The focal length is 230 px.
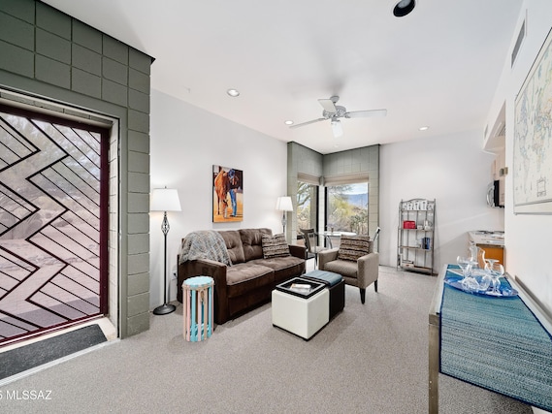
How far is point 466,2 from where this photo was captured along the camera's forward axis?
1.73m

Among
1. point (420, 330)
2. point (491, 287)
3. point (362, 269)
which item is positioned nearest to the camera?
point (491, 287)

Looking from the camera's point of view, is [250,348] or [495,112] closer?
[250,348]

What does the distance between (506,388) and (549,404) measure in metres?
0.12

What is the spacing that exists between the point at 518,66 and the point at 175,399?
3.55m

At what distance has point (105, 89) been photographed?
2.17 metres

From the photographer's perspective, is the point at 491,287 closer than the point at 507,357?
No

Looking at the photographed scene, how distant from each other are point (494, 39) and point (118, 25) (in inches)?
131

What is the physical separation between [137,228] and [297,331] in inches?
75.3

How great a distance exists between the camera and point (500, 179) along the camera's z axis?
144 inches

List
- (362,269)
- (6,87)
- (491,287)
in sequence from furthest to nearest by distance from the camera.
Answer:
(362,269)
(6,87)
(491,287)

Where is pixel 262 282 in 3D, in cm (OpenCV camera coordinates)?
(-18, 99, 304)

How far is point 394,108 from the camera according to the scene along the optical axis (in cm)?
352

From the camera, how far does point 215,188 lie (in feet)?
12.5

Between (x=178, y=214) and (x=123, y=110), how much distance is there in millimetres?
1533

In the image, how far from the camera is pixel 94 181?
2614 mm

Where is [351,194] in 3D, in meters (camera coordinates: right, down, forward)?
(2.00, -0.33, 6.15)

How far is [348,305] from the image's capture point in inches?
124

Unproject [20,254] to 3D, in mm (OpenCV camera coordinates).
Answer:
(-2391, 445, 2198)

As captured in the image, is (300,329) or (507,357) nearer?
(507,357)

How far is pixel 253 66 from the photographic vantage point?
2.55m

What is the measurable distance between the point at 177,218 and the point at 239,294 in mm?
1447

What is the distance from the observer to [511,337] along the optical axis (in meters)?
0.97
